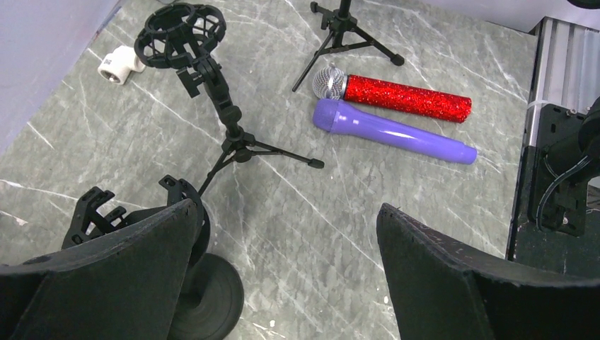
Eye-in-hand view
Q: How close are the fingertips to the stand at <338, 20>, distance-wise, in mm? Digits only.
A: 397
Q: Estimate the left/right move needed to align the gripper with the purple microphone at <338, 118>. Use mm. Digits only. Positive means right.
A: 58
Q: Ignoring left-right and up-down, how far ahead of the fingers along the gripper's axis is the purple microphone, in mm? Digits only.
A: 242
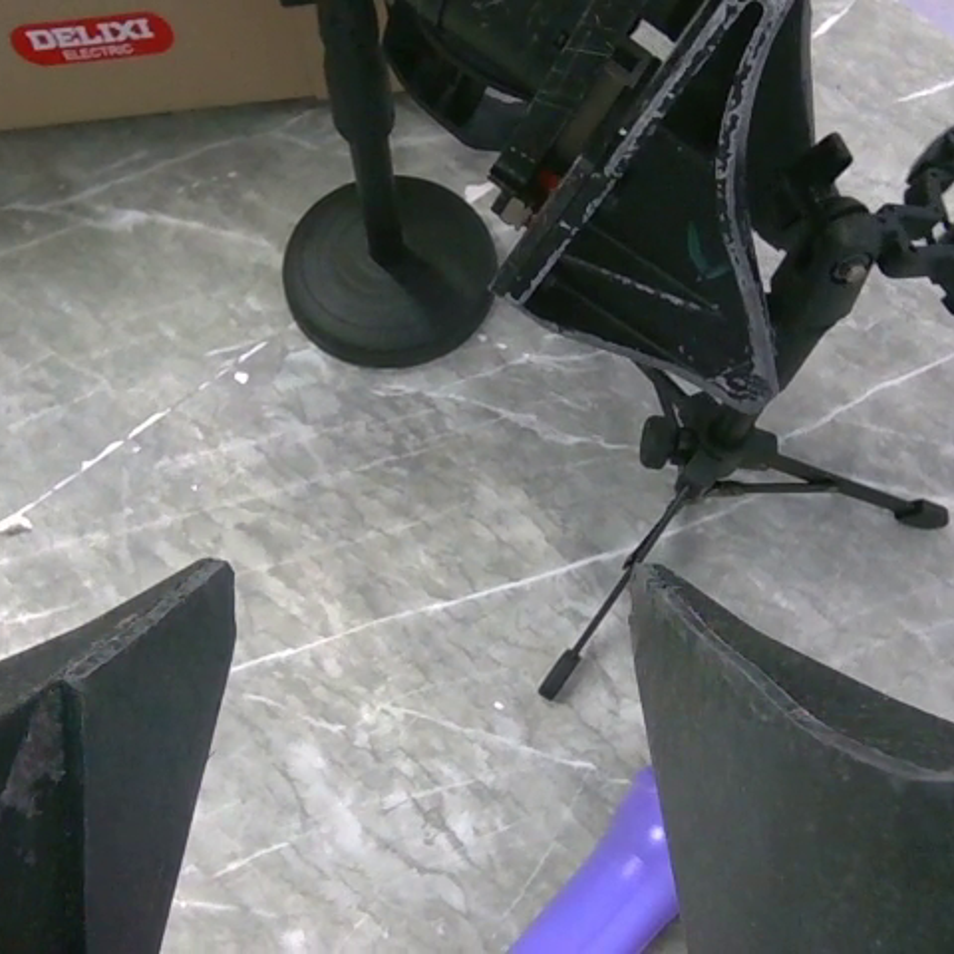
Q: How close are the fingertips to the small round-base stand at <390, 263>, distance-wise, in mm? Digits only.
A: 309
